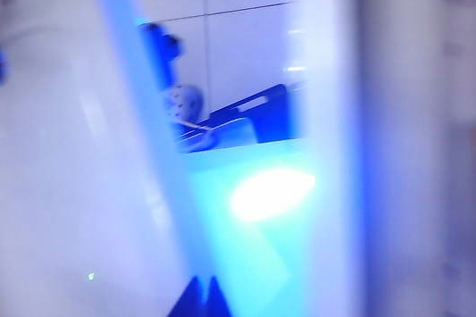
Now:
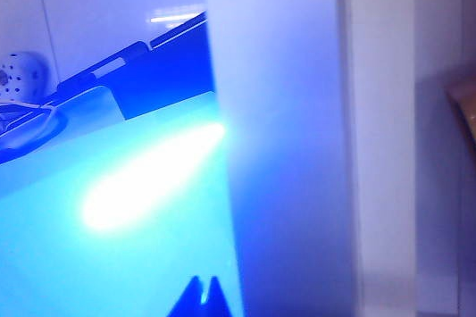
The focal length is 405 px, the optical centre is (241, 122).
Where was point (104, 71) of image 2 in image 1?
[247, 107]
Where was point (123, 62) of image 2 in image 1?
[265, 101]
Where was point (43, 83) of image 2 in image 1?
[197, 112]
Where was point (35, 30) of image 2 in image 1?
[198, 69]
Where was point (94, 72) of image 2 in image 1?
[238, 107]
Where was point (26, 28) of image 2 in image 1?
[191, 66]
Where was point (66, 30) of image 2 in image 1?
[222, 70]
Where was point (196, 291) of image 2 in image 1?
on the gripper
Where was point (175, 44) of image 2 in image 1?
hidden
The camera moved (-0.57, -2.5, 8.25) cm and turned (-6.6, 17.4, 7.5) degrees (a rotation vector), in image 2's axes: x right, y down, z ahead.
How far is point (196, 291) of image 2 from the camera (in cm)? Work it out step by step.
Same point in image 1: it moves with the camera, so can't triangulate
Depth by eye ≈ 9.1 cm
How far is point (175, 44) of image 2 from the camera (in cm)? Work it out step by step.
Same point in image 1: hidden, so can't triangulate
Depth by eye ≈ 73.6 cm
